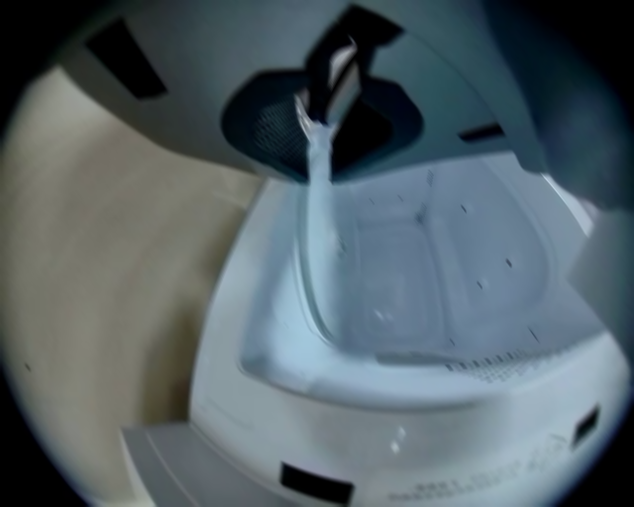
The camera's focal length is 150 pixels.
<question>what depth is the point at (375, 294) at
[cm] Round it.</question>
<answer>29 cm, roughly.</answer>
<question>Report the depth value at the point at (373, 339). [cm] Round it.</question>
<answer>Somewhere near 24 cm.</answer>
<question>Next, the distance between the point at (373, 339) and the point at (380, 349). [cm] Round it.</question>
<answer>Just about 2 cm.</answer>
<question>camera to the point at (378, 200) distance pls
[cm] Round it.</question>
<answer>32 cm from the camera.</answer>
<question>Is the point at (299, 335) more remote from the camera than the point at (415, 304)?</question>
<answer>Nope.</answer>
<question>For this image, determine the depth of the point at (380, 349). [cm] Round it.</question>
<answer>The point at (380, 349) sits about 22 cm away.</answer>
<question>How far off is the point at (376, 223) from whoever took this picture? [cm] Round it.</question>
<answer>The depth is 36 cm.</answer>
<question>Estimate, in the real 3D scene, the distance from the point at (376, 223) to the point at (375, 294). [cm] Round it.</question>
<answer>Somewhere around 18 cm.</answer>
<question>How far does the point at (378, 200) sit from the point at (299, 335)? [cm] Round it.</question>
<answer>Around 33 cm.</answer>
